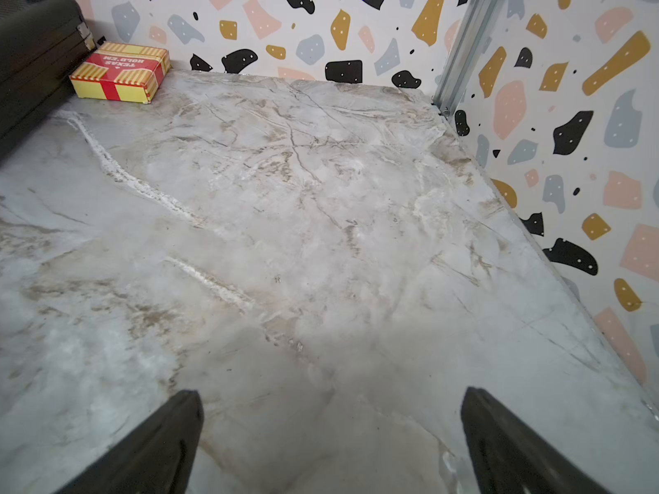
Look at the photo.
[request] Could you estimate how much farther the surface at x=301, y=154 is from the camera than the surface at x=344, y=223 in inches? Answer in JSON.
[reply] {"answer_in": 1.9}
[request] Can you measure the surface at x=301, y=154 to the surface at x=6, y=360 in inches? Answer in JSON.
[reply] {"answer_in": 9.3}
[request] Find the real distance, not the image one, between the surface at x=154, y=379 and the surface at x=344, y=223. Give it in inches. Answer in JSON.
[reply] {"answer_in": 6.1}
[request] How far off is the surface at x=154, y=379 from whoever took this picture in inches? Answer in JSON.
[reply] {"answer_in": 5.7}
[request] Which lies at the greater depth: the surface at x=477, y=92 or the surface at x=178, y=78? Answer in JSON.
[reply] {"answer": "surface at x=477, y=92"}
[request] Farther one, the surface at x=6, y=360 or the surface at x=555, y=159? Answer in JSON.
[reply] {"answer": "surface at x=555, y=159"}
